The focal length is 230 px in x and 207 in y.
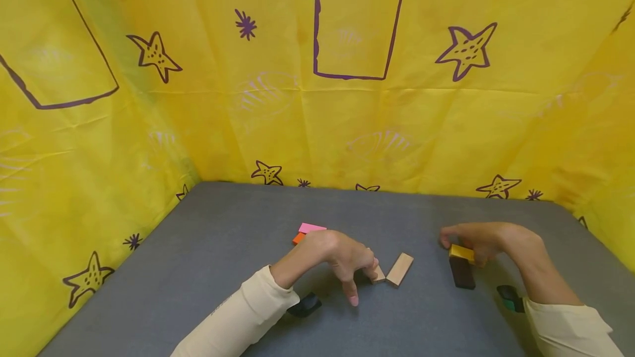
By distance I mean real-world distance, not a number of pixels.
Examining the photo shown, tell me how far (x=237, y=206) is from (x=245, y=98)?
0.303m

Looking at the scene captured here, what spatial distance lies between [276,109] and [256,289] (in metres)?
0.415

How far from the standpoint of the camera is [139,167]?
512 mm

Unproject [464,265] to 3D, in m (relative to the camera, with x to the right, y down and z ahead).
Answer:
(0.281, 0.191, 0.452)

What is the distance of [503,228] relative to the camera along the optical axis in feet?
1.186

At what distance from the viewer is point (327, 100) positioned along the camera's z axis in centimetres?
50.0

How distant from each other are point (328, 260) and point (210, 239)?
1.081 feet

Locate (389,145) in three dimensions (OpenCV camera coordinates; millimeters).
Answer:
(167, -87, 566)

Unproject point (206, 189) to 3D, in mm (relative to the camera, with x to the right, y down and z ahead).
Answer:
(-345, 38, 696)

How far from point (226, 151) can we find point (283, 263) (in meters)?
0.425

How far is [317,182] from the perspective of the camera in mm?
678

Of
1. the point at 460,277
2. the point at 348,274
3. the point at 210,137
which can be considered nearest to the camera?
the point at 348,274

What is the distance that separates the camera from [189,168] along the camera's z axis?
0.702 meters

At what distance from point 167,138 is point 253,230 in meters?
0.365

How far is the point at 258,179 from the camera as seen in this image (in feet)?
2.290

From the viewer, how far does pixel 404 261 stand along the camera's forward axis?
0.461m

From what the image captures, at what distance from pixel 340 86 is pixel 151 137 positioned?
477 millimetres

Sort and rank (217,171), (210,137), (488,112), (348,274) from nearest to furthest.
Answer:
(348,274) → (488,112) → (210,137) → (217,171)

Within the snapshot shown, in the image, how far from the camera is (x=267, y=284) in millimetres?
313

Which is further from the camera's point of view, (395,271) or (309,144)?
(309,144)

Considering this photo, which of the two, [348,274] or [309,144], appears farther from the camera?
[309,144]

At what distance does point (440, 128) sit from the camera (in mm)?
536
